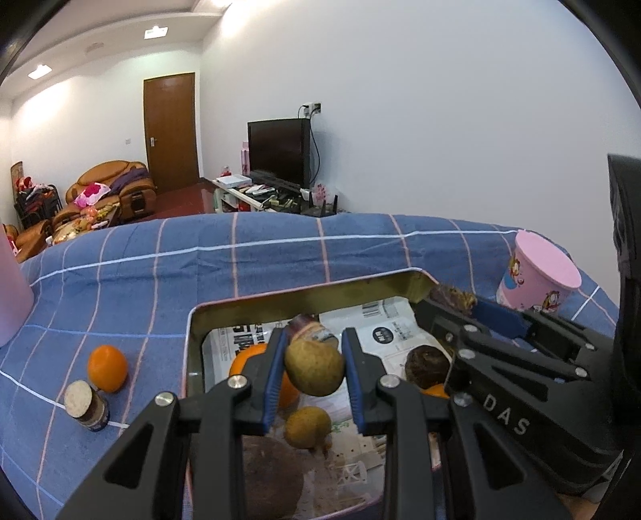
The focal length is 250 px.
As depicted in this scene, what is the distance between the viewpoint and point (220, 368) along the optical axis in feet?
0.547

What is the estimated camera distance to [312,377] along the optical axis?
9.4cm

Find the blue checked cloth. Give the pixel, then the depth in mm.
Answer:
(280,256), 238 mm

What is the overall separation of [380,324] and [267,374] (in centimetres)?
15.3

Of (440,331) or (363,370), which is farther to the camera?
(440,331)

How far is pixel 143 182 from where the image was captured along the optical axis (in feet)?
7.811

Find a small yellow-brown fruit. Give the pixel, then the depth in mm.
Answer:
[315,372], 94 mm

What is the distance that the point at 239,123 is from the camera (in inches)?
84.15

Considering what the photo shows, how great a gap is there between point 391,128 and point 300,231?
106.2 centimetres

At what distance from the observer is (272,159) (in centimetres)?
159.7

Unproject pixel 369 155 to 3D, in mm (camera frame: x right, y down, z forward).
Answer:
(294, -622, 1153)

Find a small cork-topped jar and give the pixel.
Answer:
(86, 405)

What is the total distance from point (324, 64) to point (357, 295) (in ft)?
5.173

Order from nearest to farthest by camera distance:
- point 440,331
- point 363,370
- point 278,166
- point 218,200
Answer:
point 363,370, point 440,331, point 278,166, point 218,200

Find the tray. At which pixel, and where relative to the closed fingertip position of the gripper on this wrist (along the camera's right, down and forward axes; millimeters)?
[304,303], offset (-7, -10, 66)

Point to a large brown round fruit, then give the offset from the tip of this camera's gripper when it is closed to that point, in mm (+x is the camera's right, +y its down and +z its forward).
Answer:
(272,476), offset (-17, 52, -53)

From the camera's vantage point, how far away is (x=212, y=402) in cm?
6.4

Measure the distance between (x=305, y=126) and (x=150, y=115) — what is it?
10.784ft

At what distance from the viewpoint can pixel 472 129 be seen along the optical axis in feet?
2.266

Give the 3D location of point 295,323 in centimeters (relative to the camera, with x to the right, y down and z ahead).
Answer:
(-1.3, 3.5, 16.9)

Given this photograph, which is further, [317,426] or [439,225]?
[439,225]

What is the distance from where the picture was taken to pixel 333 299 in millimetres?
206
